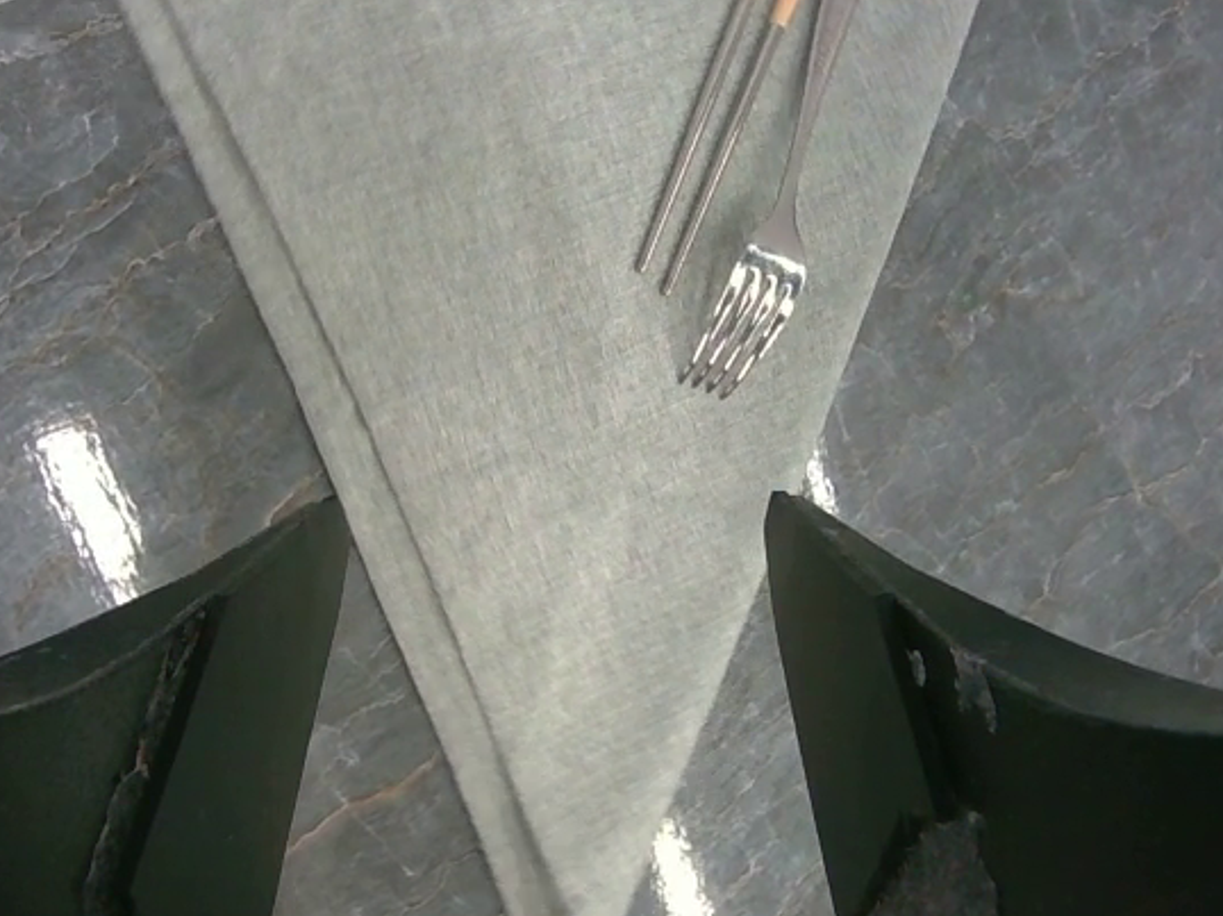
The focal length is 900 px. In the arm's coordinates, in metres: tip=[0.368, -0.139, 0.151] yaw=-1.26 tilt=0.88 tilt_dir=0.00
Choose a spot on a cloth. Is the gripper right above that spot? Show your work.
Cloth: at (426, 64)
Going straight down, the gripper lands at: (400, 444)
Error right in the picture ≈ 0.008 m
Error up in the picture ≈ 0.117 m
Picture right, in the arm's axes = (cos(yaw), sin(yaw)) = (cos(-1.26), sin(-1.26)) = (0.306, -0.952)
Picture up, in the arm's axes = (-sin(yaw), cos(yaw)) = (0.952, 0.306)
Move = error right × picture right + error up × picture up = 0.008 × (0.306, -0.952) + 0.117 × (0.952, 0.306) = (0.114, 0.028) m
Goal = tip + move = (0.368, -0.139) + (0.114, 0.028) = (0.482, -0.111) m
Length of the move = √(0.114² + 0.028²) = 0.117 m
Lined up (within 0.02 m)? 0.117 ≥ 0.02, so no
